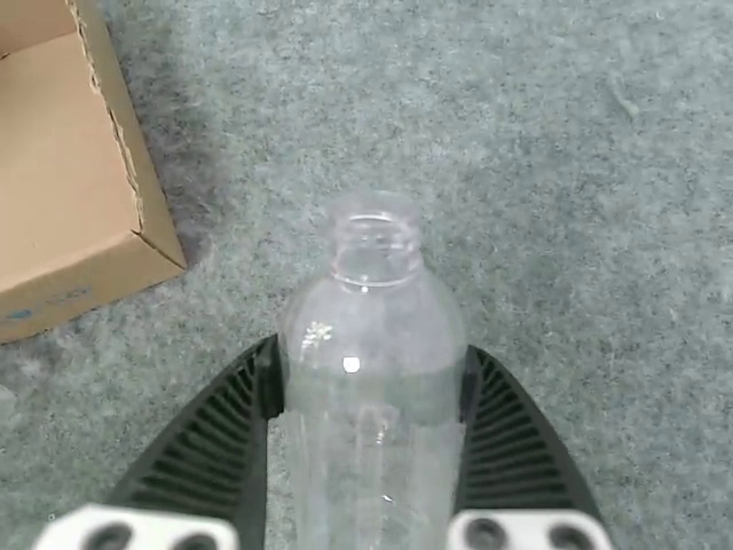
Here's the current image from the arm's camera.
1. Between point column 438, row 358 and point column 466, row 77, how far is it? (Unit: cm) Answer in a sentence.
The segment joining point column 466, row 77 and point column 438, row 358 has a length of 19.3 cm.
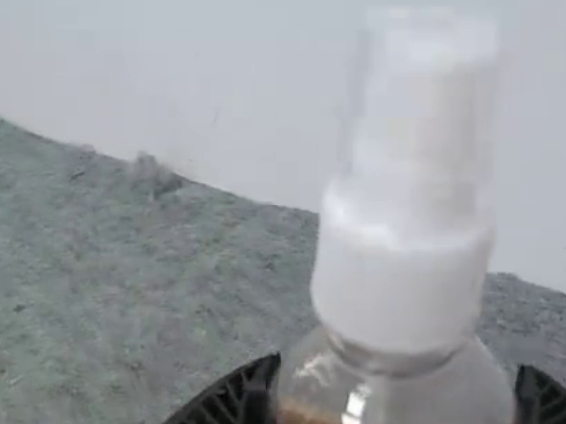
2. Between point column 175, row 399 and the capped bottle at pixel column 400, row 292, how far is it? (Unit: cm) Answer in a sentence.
The segment joining the capped bottle at pixel column 400, row 292 and point column 175, row 399 has a length of 14.9 cm.
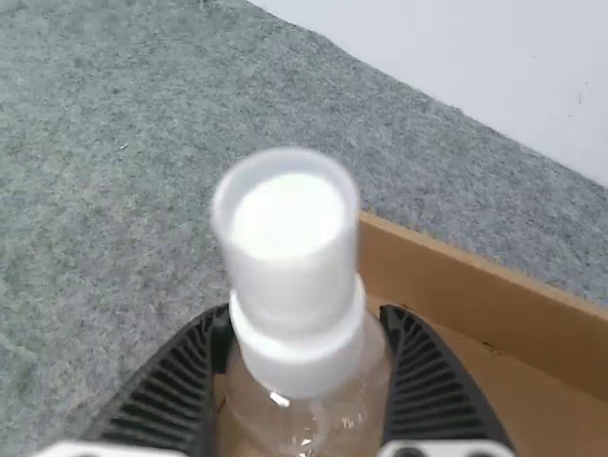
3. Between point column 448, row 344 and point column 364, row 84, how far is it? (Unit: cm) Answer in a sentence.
The segment joining point column 364, row 84 and point column 448, row 344 has a length of 17.3 cm.
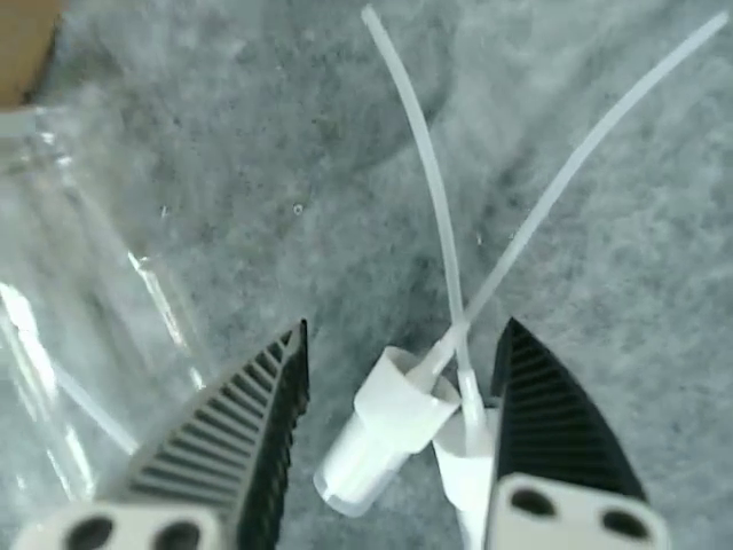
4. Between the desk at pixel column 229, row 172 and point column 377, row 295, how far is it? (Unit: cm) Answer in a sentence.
The segment joining point column 377, row 295 and the desk at pixel column 229, row 172 has a length of 5.8 cm.
